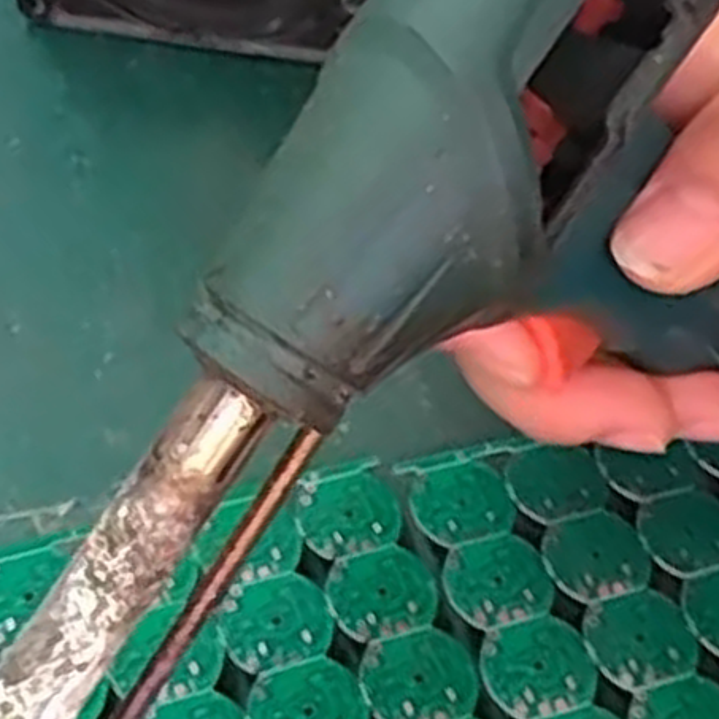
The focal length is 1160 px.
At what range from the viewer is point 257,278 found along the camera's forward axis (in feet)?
0.51

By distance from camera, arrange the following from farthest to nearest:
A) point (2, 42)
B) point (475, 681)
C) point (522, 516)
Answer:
point (2, 42) > point (522, 516) > point (475, 681)

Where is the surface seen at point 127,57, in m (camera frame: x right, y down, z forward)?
(-0.072, -0.094, 0.351)

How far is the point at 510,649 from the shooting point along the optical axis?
0.23 metres

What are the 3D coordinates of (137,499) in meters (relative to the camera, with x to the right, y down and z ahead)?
(-0.030, 0.019, 0.160)

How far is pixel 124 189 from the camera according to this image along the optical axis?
31.5 centimetres

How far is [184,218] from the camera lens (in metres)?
0.31

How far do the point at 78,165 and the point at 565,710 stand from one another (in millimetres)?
189

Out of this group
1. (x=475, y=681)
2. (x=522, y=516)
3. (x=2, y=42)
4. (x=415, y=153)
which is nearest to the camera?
(x=415, y=153)

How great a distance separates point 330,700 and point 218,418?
0.260ft

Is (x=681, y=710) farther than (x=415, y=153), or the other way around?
(x=681, y=710)

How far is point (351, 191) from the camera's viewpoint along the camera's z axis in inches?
6.07

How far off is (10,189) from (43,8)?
0.08 m

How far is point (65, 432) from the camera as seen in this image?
259mm

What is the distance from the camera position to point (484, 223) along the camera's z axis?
0.506 feet

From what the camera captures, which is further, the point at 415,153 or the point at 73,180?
the point at 73,180

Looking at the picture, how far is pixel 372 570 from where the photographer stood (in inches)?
9.26

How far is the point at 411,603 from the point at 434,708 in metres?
0.02

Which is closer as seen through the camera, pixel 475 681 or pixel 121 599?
pixel 121 599

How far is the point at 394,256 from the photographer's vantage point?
0.15m

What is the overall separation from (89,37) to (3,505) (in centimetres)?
17.3

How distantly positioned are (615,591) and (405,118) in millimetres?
124

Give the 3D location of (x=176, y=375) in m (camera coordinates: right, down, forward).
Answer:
(-0.043, 0.004, 0.273)
